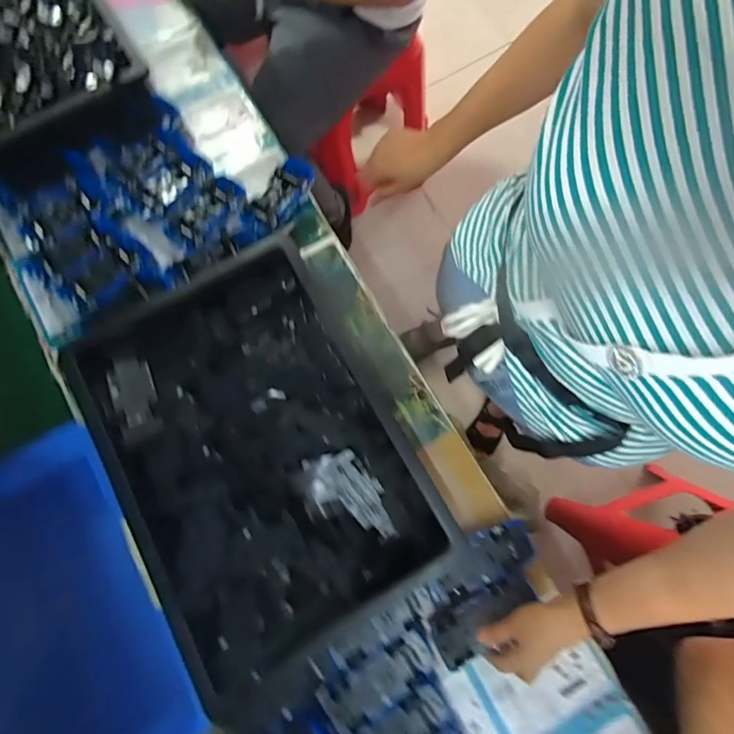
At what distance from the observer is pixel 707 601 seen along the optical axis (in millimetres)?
360

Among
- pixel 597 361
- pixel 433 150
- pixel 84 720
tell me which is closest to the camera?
pixel 597 361

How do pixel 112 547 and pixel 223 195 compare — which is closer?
pixel 223 195

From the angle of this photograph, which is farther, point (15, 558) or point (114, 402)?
point (15, 558)

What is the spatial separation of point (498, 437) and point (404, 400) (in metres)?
0.723

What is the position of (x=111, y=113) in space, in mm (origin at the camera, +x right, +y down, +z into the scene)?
(-380, -382, 651)

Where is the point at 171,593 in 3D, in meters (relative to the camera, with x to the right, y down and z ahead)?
(-0.213, 0.248, 0.512)

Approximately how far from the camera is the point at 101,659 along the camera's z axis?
0.643 meters

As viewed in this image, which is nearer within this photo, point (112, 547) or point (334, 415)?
point (334, 415)

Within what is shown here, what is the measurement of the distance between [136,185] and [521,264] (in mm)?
589

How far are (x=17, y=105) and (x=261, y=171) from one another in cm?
33.7

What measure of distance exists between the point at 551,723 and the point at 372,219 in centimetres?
125.2

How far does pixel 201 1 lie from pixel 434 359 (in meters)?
0.985

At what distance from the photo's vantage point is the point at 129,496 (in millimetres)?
531

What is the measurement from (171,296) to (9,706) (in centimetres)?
56.1

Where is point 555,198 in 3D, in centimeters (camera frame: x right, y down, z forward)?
(11.8, -10.5, 25.5)

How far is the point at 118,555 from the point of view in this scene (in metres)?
0.738

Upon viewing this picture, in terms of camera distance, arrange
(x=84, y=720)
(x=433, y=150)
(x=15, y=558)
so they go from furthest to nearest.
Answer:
(x=15, y=558) > (x=84, y=720) > (x=433, y=150)

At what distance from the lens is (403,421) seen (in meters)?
0.603

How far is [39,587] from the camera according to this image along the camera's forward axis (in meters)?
0.711

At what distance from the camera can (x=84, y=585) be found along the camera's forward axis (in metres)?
0.717

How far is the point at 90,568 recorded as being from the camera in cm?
73.1

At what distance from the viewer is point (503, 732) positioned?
52.6 cm
